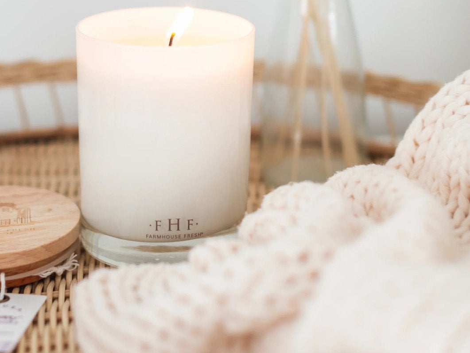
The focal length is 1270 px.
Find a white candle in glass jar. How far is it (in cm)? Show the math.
Position in the image: (164, 123)
Edge pixels: (154, 258), (167, 9)
Apparent size = √((167 − 154)² + (258 − 9)²) = 249 px
Real size ≈ 11.2 cm
Distance from the camera = focal length × real size / apparent size = 1270 × 11.2 / 249 = 57.1 cm
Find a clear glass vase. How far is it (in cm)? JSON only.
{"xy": [312, 74], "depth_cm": 68.3}
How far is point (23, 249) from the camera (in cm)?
56.7
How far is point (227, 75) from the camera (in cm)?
57.0
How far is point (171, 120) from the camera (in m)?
0.563
